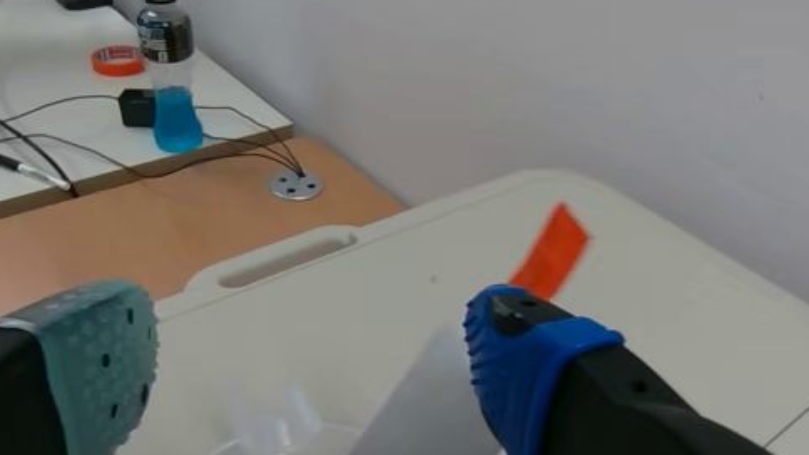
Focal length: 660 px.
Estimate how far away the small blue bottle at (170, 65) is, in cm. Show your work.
Physical size ≈ 5.6 cm
Edge pixels: (149, 69), (190, 63)
Apparent size = √((190 - 149)² + (69 - 63)²) = 41 px
Distance = focal length · physical size / apparent size = 660 · 5.6 / 41 = 90.1 cm
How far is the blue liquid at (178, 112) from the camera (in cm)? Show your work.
Physical size ≈ 8.8 cm
Edge pixels: (178, 87), (178, 151)
Apparent size = 151 - 87 = 64 px
Distance = focal length · physical size / apparent size = 660 · 8.8 / 64 = 90.8 cm
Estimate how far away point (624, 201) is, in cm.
52.9
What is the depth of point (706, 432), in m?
0.080
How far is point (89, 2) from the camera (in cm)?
135.8
